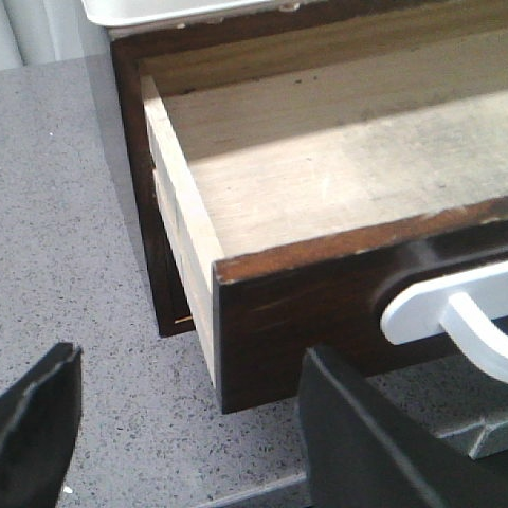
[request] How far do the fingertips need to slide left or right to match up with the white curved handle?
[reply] Laterally, the white curved handle lies away from the gripper tips by 0.089 m right.
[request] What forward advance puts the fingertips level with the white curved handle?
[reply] Projected onto the approach axis, the distance from the fingertips to the white curved handle comes to 0.049 m.
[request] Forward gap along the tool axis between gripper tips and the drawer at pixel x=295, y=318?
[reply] Projected onto the approach axis, the distance from the fingertips to the drawer comes to 0.051 m.
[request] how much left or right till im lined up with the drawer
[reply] With respect to the gripper tips, the lateral displacement of the drawer is 0.035 m right.
